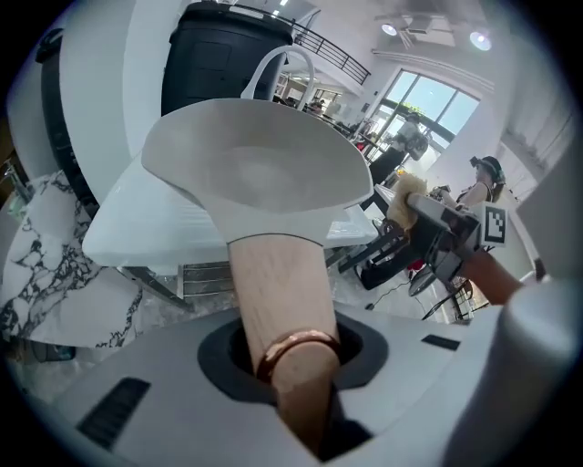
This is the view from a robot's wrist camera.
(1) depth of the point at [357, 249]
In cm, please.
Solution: 128.1 centimeters
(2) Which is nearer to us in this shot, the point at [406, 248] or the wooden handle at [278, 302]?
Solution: The wooden handle at [278, 302]
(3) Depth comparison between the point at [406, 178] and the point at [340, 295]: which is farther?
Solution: The point at [340, 295]
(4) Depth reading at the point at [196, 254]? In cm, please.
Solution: 19.0 centimeters
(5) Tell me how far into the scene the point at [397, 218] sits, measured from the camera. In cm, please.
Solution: 18.5 centimeters
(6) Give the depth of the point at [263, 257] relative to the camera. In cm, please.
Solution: 6.9 centimeters
